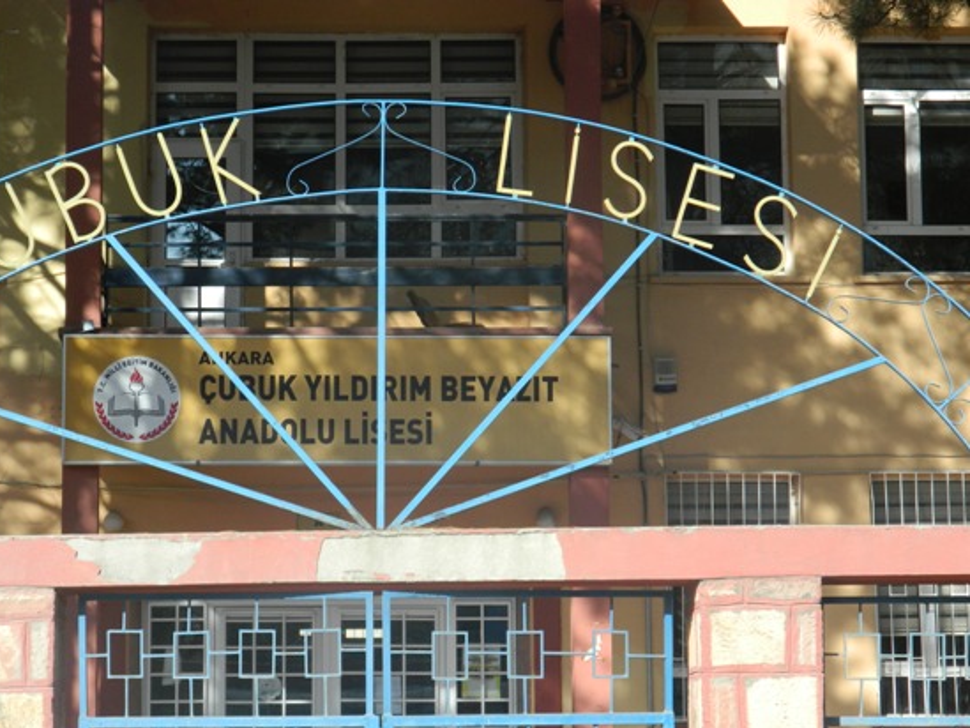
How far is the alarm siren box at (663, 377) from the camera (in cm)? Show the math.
Endpoints: (665, 355), (665, 394)
Actual size ≈ 31.9 cm
Apparent size = 394 − 355 = 39 px
Focal length ≈ 2740 px
Depth = focal length × actual size / apparent size = 2740 × 31.9 / 39 = 2241.2 cm
